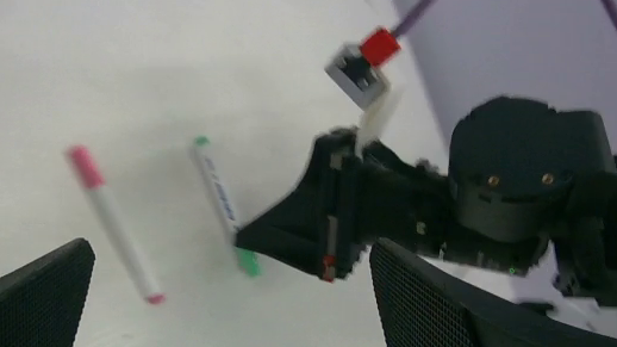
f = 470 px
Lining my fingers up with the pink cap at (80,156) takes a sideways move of 0.11 metres to the left.
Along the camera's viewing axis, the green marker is 0.40 metres out.
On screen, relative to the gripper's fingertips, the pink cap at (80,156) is higher.
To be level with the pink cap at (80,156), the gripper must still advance 0.15 metres.
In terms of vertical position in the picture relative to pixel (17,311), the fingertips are further up.
